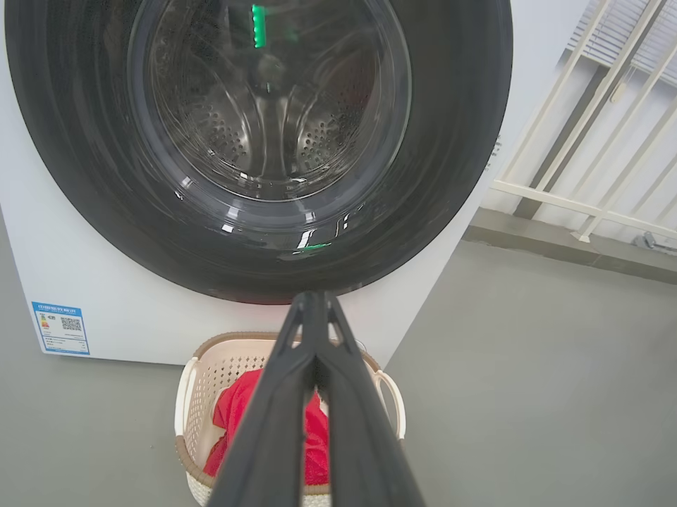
So how far away from us is the surface at x=293, y=136 in this picture? (Unit: m) Number only.
0.447
Which is further into the scene, the surface at x=289, y=290 or the surface at x=493, y=260?
surface at x=493, y=260
Give the depth of the surface at x=212, y=55 relative to the camera. (Unit: m) Number only.
0.388
So how far away from us is the surface at x=479, y=441 in this picture? (Unit: m) Number only.
0.688
What distance separates the surface at x=289, y=290 from the surface at x=479, y=441? (Unit: m) Number only.
0.527
If I'm looking through this camera, how far away is the surface at x=389, y=199? (Unit: m) Number only.
0.444
How far is the surface at x=599, y=268 to the surface at x=212, y=55? (Unit: m) Number only.
2.003
How far from the camera would you say the surface at x=599, y=268 is? (Unit: m) Number only.
1.747
